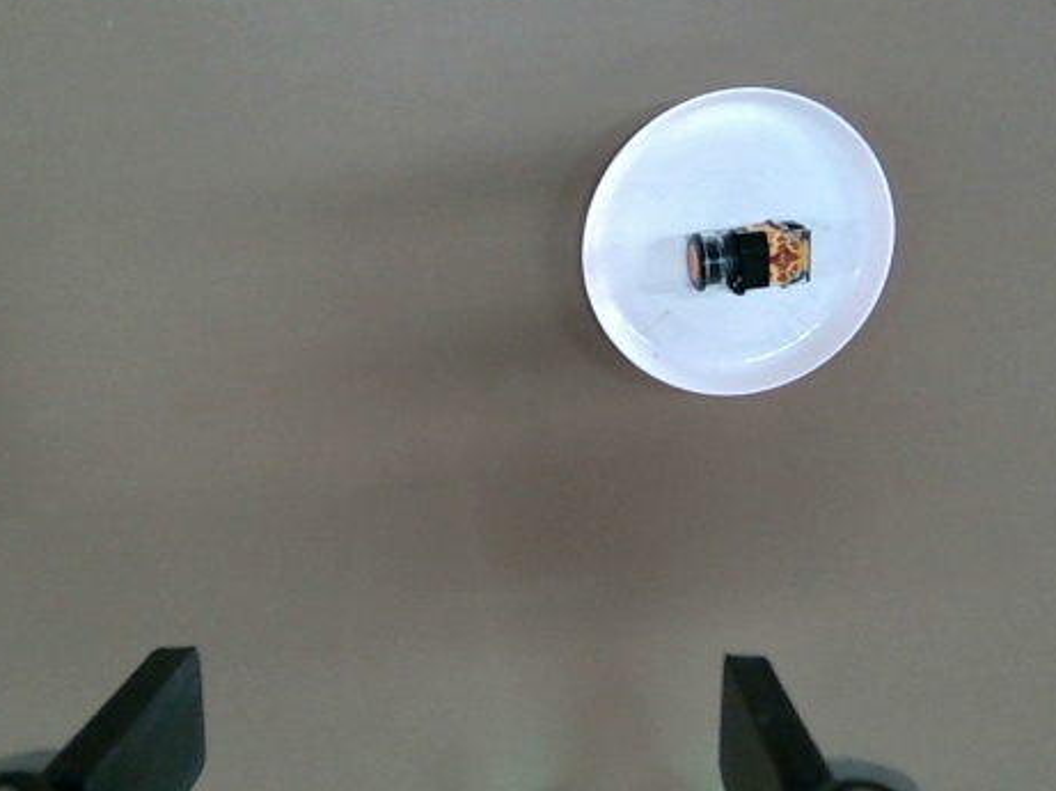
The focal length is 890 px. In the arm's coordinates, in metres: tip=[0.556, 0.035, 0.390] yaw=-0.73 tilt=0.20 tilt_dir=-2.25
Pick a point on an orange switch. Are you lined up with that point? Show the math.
Orange switch: pixel (747, 257)
Where the gripper would land: (495, 251)
Offset right in the picture ≈ 0.146 m
Offset up in the picture ≈ 0.000 m
Picture right, in the arm's axes = (cos(yaw), sin(yaw)) = (cos(-0.73), sin(-0.73)) = (0.745, -0.667)
Picture up, in the arm's axes = (-sin(yaw), cos(yaw)) = (0.667, 0.745)
Move = offset right · picture right + offset up · picture up = 0.146 · (0.745, -0.667) + 0.000 · (0.667, 0.745) = (0.109, -0.097) m
Target = tip + move = (0.556, 0.035) + (0.109, -0.097) = (0.665, -0.062) m
Length of the move = √(0.109² + (-0.097)²) = 0.146 m
Lined up (within 0.02 m)? 0.146 ≥ 0.02, so no
